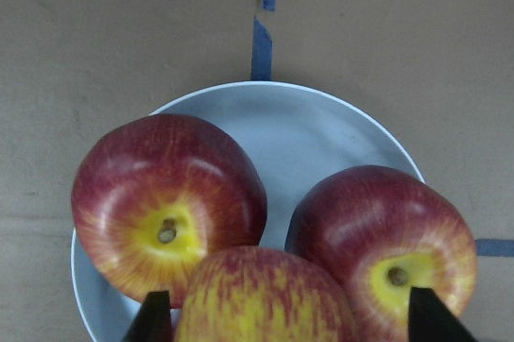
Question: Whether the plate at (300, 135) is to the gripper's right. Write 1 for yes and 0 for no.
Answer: 1

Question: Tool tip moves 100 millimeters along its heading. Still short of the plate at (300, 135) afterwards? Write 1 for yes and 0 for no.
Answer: 0

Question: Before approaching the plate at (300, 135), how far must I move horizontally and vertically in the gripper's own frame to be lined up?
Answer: right: 10 millimeters and up: 57 millimeters

